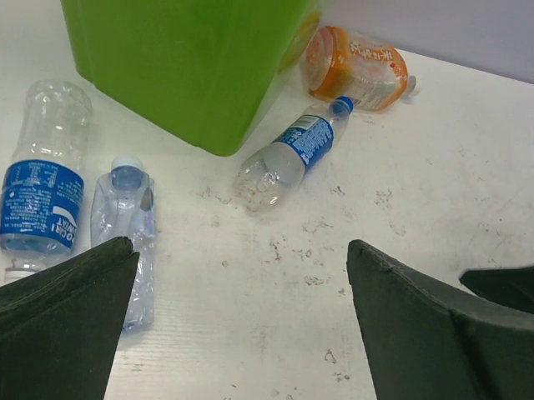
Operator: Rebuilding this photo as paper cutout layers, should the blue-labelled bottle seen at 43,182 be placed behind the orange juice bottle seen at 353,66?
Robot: No.
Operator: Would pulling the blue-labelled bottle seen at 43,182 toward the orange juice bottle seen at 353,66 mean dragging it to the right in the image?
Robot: Yes.
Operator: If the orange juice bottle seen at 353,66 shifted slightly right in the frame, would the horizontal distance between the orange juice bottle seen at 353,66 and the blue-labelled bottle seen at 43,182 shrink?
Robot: No.
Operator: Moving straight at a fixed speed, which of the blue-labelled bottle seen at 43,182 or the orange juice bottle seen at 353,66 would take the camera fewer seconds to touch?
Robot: The blue-labelled bottle.
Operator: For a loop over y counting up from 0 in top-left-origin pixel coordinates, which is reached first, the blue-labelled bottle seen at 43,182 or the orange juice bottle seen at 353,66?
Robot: The orange juice bottle.
